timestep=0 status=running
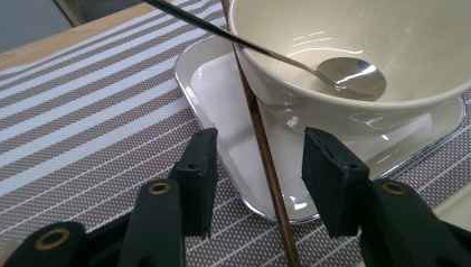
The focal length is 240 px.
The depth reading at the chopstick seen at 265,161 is 13cm.
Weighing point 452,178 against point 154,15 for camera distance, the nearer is point 452,178.
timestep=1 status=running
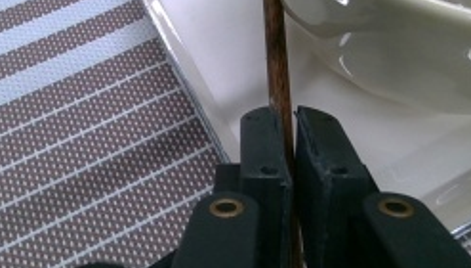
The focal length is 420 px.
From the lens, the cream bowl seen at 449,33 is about 7cm away.
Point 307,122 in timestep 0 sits 11cm from the camera.
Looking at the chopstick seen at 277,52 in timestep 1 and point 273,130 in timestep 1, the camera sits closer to point 273,130 in timestep 1.
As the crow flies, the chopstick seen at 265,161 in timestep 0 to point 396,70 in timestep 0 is 11cm.
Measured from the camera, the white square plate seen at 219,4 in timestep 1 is 16cm away.
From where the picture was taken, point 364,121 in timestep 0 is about 10cm away.
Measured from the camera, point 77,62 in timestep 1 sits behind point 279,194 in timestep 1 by 8cm.
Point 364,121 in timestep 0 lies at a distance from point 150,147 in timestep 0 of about 13cm.
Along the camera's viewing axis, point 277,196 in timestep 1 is 7cm out.
